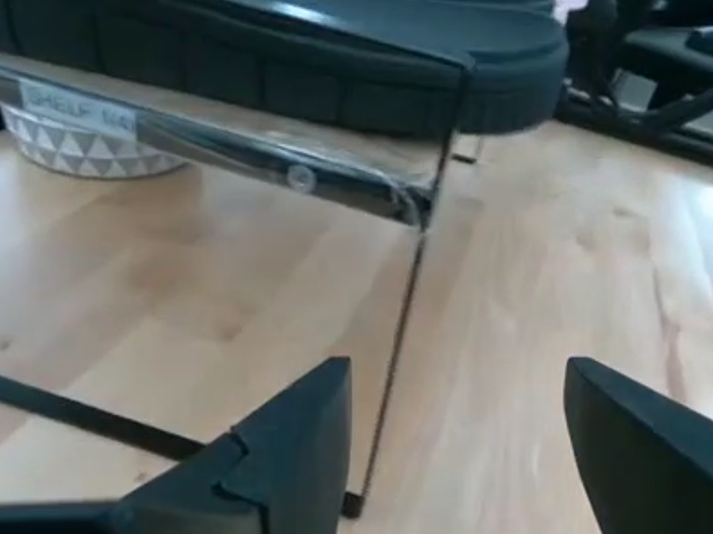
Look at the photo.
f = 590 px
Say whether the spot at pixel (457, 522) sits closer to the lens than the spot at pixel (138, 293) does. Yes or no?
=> yes
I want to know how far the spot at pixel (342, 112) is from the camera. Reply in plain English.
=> The camera is separated from the spot at pixel (342, 112) by 6.6 in.
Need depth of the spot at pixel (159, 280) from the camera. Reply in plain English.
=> Relative to the camera, the spot at pixel (159, 280) sits at a depth of 13.4 in.
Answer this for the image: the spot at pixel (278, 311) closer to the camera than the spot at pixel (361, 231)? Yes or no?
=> yes
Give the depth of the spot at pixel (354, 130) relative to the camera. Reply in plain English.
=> The distance between the lens and the spot at pixel (354, 130) is 6.7 in.
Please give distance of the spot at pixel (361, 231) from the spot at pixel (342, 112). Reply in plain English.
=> The distance from the spot at pixel (361, 231) to the spot at pixel (342, 112) is 9.7 in.
